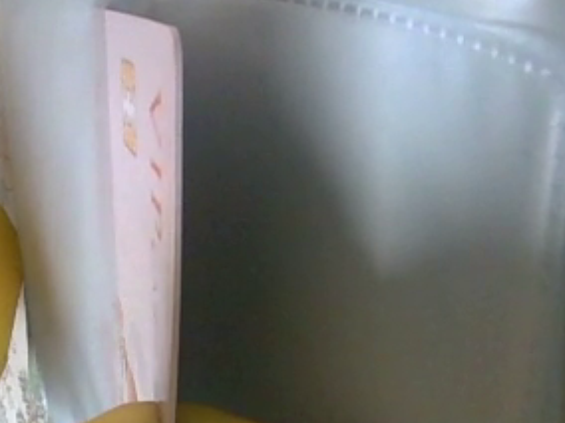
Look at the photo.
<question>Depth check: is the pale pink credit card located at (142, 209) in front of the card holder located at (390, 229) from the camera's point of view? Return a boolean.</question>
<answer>false</answer>
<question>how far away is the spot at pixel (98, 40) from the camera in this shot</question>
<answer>approximately 0.13 meters</answer>
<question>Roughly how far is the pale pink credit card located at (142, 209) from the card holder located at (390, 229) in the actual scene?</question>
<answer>approximately 0.04 meters</answer>
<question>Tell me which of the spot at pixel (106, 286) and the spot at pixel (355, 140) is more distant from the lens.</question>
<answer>the spot at pixel (106, 286)</answer>
